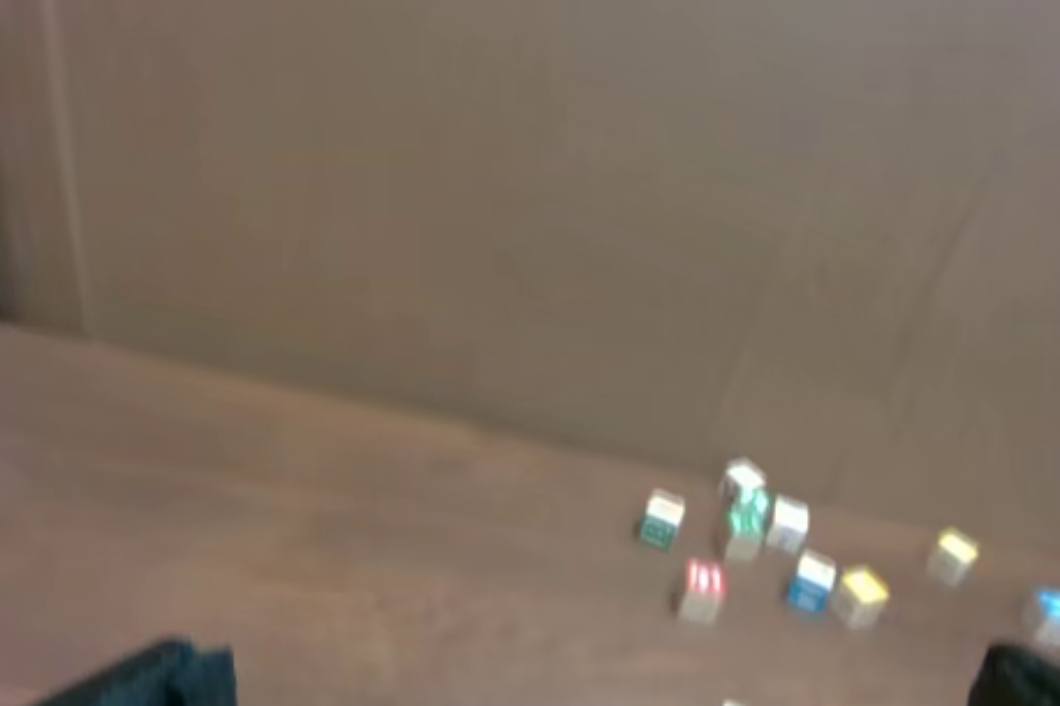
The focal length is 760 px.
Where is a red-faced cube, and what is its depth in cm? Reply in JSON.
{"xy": [702, 591], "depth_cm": 57.0}
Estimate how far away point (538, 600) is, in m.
0.559
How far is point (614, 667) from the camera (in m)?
0.521
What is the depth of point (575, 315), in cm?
69.4
